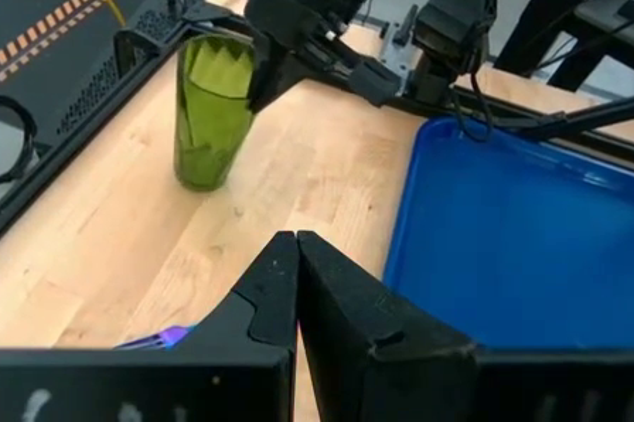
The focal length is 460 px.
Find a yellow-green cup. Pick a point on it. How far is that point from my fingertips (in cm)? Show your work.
Where the fingertips would meet: pixel (296, 251), depth ≈ 11.0 cm
Yellow-green cup: pixel (212, 109), depth ≈ 41.3 cm
Forward = object depth - fingertip depth = 41.3 - 11.0 = 30.3 cm
Right of the fingertips ≈ -4.7 cm
Down from the fingertips ≈ -7.4 cm
Distance = sqrt(forward^2 + right^2 + down^2) = sqrt(30.3^2 + (-4.7)^2 + (-7.4)^2) = 31.5 cm
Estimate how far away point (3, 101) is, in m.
1.43
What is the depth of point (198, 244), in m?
0.47
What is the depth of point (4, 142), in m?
1.59
